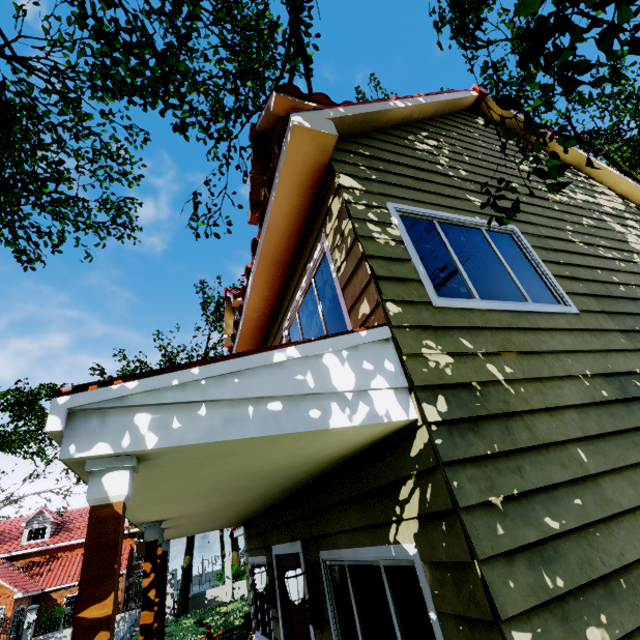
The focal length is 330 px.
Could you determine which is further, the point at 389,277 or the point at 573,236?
the point at 573,236

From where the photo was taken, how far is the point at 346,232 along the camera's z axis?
3286 millimetres

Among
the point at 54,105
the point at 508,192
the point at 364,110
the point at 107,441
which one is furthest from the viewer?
the point at 54,105

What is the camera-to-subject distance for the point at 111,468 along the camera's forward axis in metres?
1.57

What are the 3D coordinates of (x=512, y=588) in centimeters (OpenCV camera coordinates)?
(102, 142, 174)

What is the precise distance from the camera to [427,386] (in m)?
2.34

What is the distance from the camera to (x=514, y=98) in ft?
5.74

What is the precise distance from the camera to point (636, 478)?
8.17ft

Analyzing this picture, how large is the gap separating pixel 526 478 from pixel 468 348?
3.21 ft

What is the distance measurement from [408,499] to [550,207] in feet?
16.7

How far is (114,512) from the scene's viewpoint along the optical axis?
1.50 metres

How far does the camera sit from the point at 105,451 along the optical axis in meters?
1.53

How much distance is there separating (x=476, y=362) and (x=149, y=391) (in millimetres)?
2324

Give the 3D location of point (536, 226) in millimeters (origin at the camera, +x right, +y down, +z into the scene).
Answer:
(3010, -1299, 4597)

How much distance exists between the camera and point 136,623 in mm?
18111

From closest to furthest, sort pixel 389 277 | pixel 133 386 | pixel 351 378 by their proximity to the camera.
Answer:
pixel 133 386, pixel 351 378, pixel 389 277

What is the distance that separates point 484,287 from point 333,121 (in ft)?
8.13

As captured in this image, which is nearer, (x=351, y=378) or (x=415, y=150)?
(x=351, y=378)

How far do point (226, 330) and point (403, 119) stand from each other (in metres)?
7.73

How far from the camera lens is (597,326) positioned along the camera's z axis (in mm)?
3561

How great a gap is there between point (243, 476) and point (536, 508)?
209 cm

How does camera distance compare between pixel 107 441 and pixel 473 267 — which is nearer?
pixel 107 441

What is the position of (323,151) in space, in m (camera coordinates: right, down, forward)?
(0.04, -1.83, 3.61)
